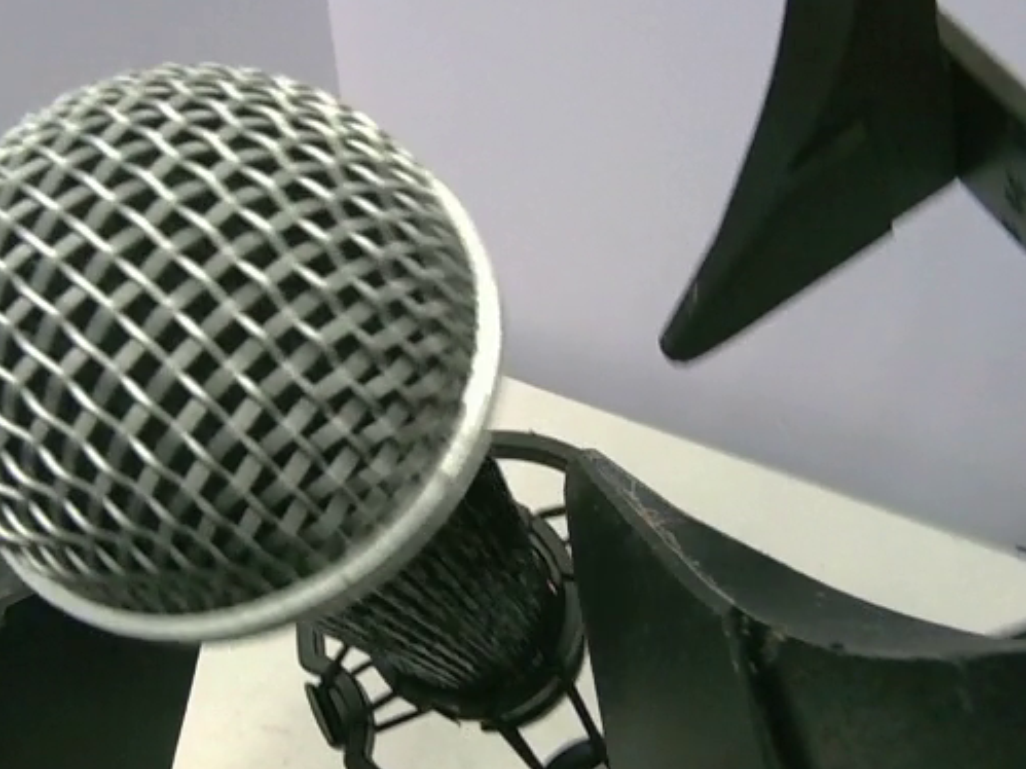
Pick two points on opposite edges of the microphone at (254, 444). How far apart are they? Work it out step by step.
Physical span: about 5.3 cm
Edges: (207, 640), (338, 103)
Span in the image = sqrt((338 - 207)^2 + (640 - 103)^2) = 553 px
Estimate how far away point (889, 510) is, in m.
0.639
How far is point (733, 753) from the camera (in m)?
0.068
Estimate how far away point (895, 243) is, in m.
0.583
